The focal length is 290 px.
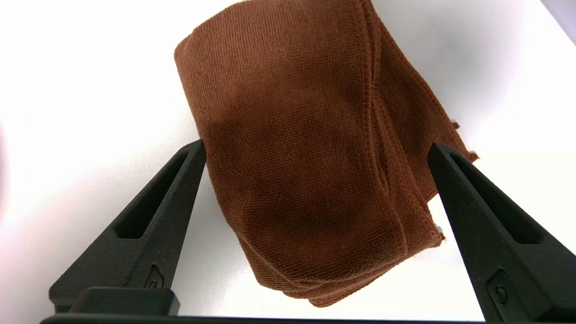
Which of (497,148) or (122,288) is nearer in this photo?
(122,288)

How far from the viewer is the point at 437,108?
16.9 cm

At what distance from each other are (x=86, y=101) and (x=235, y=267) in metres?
0.141

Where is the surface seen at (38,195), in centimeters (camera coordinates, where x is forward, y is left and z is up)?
(18.3, 15.9, -2.0)

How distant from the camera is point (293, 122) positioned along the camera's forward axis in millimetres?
142

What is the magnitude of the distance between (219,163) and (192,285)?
0.093 m

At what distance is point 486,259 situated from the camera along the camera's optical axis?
0.260 feet

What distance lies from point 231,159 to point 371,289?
129 mm

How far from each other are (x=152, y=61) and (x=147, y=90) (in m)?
0.018

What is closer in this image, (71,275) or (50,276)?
(71,275)

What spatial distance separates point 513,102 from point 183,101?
21.3 cm

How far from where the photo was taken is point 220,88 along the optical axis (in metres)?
0.146

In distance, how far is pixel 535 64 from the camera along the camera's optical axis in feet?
0.619

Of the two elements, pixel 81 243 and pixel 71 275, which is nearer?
pixel 71 275

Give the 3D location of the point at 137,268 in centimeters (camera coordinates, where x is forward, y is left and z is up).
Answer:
(6.6, 3.5, -2.4)

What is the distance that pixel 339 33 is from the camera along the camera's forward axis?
0.138m

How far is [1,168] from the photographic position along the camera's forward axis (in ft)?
0.594

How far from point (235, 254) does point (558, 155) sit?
0.225 m

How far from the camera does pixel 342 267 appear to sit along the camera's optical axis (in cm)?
14.2

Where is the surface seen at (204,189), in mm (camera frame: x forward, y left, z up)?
(187, 55, -16)

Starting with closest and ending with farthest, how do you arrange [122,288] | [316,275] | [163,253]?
[122,288] → [163,253] → [316,275]

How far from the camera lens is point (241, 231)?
0.501ft

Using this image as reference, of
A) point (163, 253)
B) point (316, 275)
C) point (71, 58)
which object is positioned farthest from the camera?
point (71, 58)
